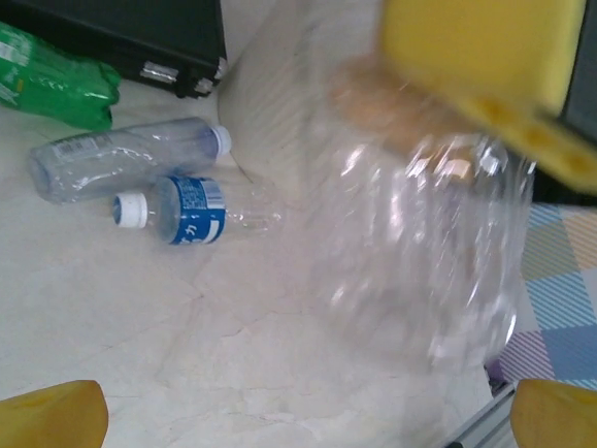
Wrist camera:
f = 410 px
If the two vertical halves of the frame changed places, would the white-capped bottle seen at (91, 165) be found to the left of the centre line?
no
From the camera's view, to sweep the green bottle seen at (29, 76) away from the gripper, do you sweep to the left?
yes
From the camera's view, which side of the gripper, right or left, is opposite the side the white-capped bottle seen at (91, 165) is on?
right
